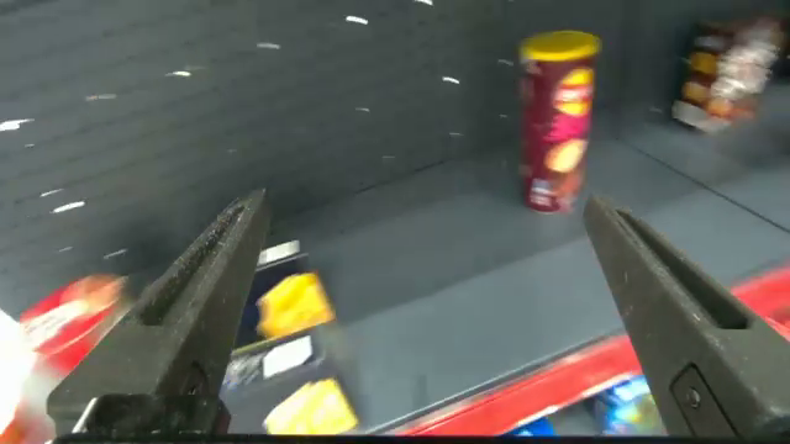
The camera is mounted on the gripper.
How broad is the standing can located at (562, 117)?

0.075 metres

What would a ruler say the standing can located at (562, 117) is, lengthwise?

0.216 metres

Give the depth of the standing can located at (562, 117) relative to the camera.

0.453 metres

